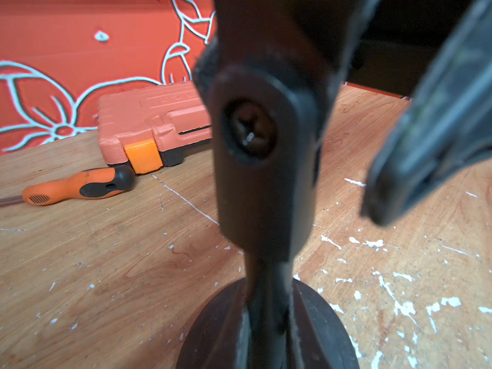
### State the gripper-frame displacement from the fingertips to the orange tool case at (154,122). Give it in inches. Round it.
Left 6 in; up 1 in; forward 9 in

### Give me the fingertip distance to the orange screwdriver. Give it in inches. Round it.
9 in

